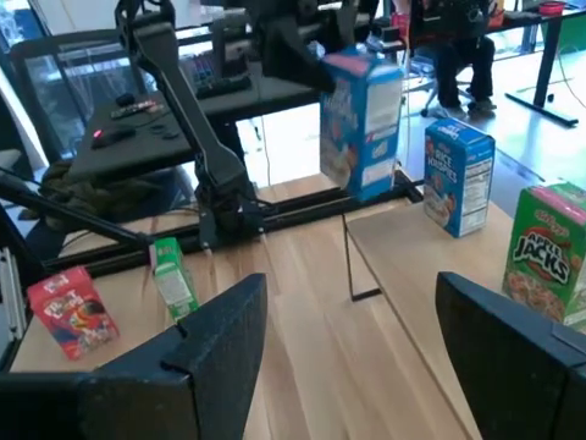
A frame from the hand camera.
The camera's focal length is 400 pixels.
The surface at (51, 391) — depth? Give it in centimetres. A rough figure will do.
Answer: 4 cm
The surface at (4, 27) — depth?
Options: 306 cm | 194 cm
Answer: 306 cm
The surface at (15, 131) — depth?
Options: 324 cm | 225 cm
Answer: 324 cm
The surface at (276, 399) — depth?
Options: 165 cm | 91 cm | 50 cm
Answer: 50 cm
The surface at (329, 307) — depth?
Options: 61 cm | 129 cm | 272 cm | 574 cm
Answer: 61 cm
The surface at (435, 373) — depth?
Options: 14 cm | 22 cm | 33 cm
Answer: 33 cm
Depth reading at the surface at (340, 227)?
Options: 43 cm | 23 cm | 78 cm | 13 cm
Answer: 78 cm
